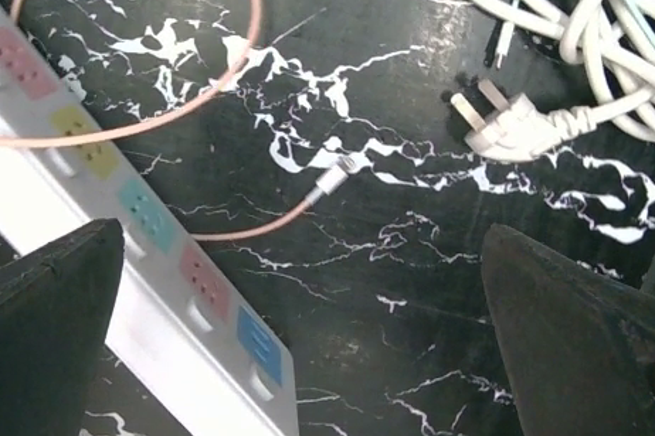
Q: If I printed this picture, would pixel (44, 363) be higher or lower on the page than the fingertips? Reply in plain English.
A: In the picture, pixel (44, 363) appears lower than the fingertips.
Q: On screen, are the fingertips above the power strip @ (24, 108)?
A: No.
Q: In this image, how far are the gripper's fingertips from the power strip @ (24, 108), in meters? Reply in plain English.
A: The Euclidean distance from the gripper fingertips to the power strip @ (24, 108) is 0.14 m.
